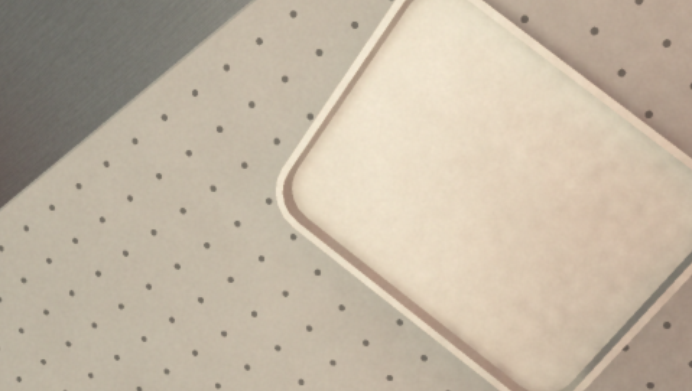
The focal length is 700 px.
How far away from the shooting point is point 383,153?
31.7 centimetres

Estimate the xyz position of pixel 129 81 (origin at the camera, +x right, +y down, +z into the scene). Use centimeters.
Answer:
(-36.8, -19.6, 125.1)

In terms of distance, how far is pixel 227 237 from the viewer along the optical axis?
0.353 meters

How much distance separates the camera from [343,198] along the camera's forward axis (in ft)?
1.073

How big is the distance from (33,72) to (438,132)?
3.856ft

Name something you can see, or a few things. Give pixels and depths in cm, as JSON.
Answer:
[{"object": "tray", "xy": [499, 196], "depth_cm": 30.4}]

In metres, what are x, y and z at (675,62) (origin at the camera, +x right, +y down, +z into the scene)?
(0.135, -0.055, 0.275)

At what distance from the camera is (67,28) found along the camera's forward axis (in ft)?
4.168

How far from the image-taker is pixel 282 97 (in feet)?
1.086

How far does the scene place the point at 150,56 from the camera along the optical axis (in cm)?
123.0

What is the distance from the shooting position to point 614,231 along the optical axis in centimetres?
29.1

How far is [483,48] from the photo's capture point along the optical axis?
29.5 cm
